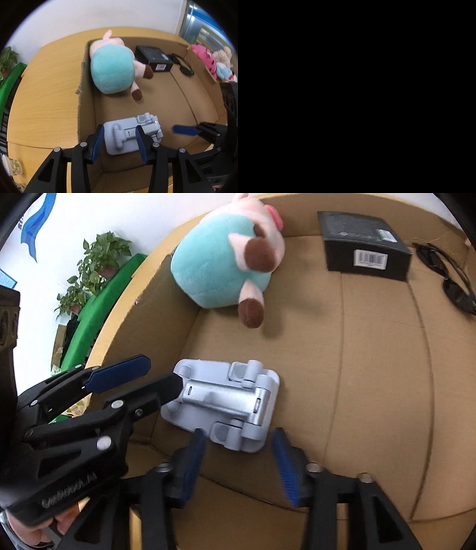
1. What is the depth value of the wooden table located at (45, 96), in centimetres? Reply in plain English.
It's roughly 21.5 centimetres from the lens.
2. What is the depth value of pixel (127, 139), in centimetres? Reply in plain English.
It's roughly 14.5 centimetres from the lens.
3. What is the depth value of the grey folding phone stand located at (126, 135), in centimetres? Reply in plain English.
It's roughly 14.6 centimetres from the lens.
4. What is the depth value of the open cardboard box located at (86, 96), in centimetres? Reply in plain English.
It's roughly 14.5 centimetres from the lens.
5. What is the depth value of pixel (87, 89), in centimetres? Reply in plain English.
It's roughly 15.7 centimetres from the lens.
6. What is the depth value of pixel (121, 114), in centimetres? Reply in plain English.
It's roughly 19.1 centimetres from the lens.
7. From the camera's point of view, is pixel (158, 107) more than 10 centimetres away?
yes
